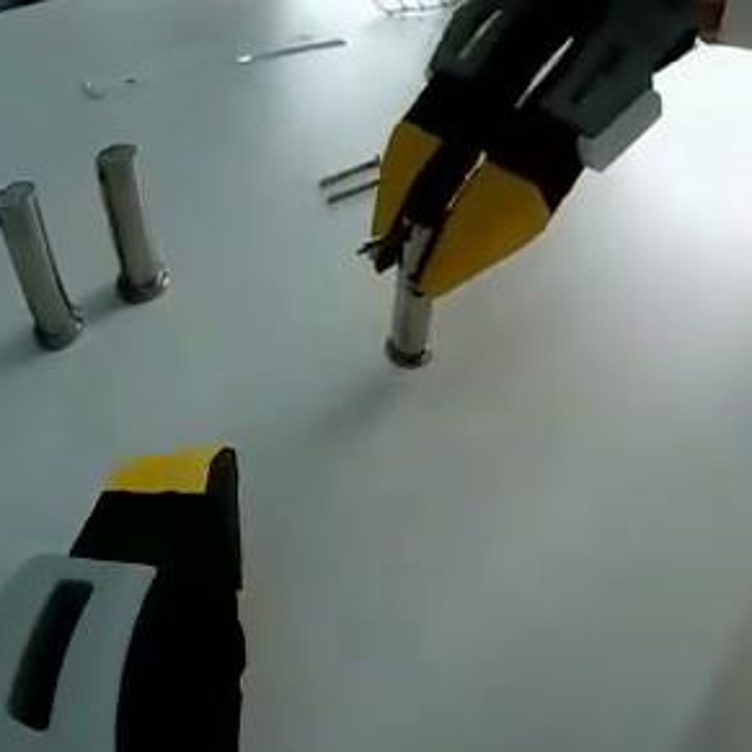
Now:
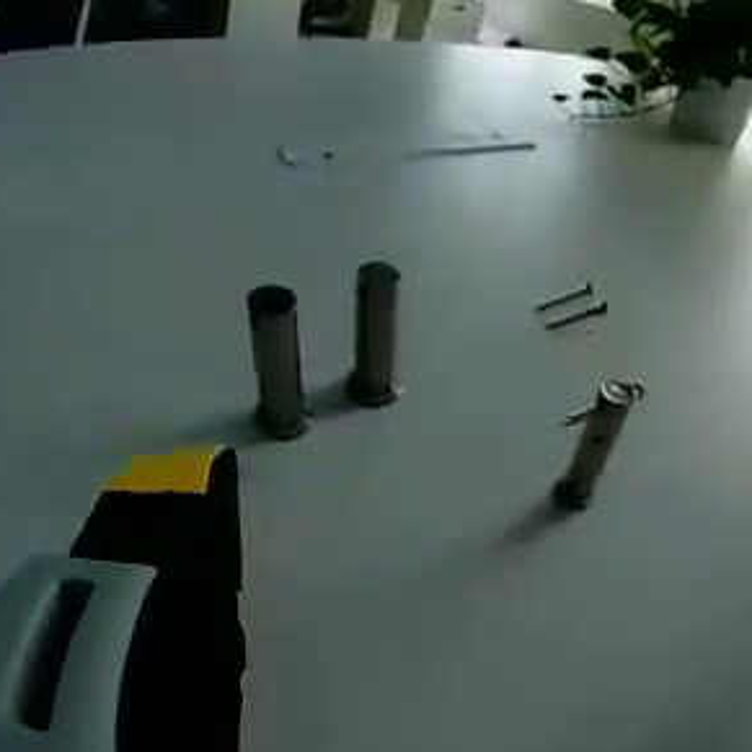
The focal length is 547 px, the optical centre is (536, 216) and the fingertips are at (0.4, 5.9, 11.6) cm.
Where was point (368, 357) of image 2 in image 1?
[124, 246]
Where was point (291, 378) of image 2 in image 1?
[47, 276]
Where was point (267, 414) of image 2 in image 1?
[39, 327]
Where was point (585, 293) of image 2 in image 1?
[373, 164]
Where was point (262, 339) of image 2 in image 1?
[10, 236]
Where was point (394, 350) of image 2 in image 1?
[144, 231]
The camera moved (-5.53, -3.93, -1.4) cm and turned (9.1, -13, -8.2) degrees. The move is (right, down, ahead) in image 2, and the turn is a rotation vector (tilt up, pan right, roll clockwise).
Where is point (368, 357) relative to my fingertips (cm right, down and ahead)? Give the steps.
In image 1: (124, 246)
Lens distortion: too large to triangulate
Depth: about 22.3 cm
Right of the camera: about -7.3 cm
Down from the camera: about 6.1 cm
Offset = (right, down, depth) - fingertips = (-7.3, 6.1, 22.3) - (0.4, 5.9, 11.6) = (-7.7, 0.2, 10.7) cm
Between the fingers? no
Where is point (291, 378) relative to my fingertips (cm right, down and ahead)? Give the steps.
In image 1: (47, 276)
Lens distortion: too large to triangulate
Depth: about 19.3 cm
Right of the camera: about -9.7 cm
Down from the camera: about 6.4 cm
Offset = (right, down, depth) - fingertips = (-9.7, 6.4, 19.3) - (0.4, 5.9, 11.6) = (-10.1, 0.5, 7.7) cm
Between the fingers? no
